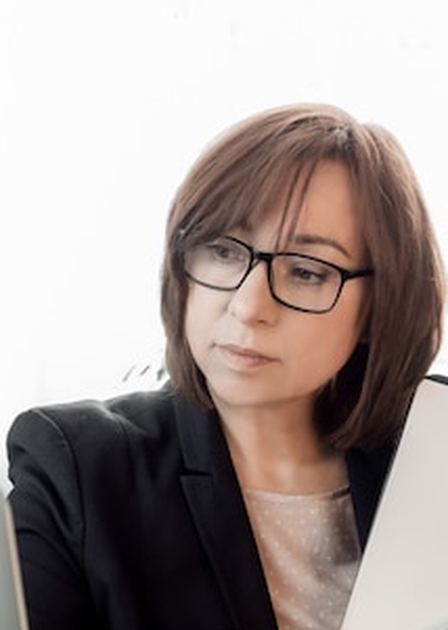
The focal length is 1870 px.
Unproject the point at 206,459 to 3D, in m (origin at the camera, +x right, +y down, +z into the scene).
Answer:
(-0.02, 0.14, 1.78)

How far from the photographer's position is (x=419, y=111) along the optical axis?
8.96ft

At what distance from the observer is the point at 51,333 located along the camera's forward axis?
2659 mm

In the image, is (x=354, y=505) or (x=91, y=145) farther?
(x=91, y=145)

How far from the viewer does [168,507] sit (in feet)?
5.67

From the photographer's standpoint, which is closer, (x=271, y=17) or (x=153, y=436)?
(x=153, y=436)

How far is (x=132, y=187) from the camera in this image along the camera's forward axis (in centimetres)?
268

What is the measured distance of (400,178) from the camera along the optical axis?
1894 mm

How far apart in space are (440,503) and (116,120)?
4.00ft

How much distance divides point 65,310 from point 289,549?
91cm

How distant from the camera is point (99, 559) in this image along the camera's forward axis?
166 cm

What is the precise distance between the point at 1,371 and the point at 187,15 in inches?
22.6

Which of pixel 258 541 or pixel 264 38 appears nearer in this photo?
pixel 258 541

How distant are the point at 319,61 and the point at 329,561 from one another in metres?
1.08

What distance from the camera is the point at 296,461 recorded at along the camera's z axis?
1.89m

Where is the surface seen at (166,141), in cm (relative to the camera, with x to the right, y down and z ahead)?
(-8, -25, 269)

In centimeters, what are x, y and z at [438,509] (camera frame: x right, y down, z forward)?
(18, 17, 160)

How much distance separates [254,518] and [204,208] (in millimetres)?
310

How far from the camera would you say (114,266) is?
8.77ft

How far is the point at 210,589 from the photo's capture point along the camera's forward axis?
1697 mm

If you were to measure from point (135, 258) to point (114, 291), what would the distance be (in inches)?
2.2
